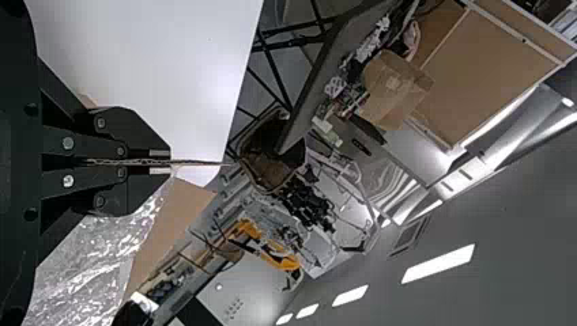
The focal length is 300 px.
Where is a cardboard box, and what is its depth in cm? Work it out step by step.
Pixel: (398, 84)
Endpoints: (370, 120), (408, 62)
Apparent size = sqrt((408 - 370)**2 + (120 - 62)**2) = 69 px
Actual size ~ 36.0 cm
Depth = focal length * actual size / apparent size = 300 * 36.0 / 69 = 156.5 cm
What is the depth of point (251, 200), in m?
5.175
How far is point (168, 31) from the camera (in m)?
0.296
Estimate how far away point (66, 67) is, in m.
0.241
